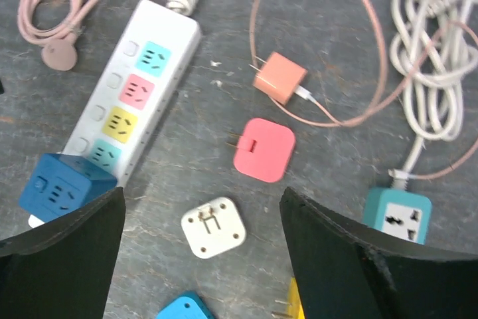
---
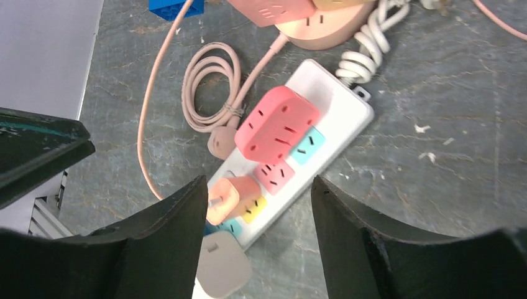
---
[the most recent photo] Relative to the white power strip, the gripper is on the left.
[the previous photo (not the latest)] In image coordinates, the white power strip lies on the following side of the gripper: left.
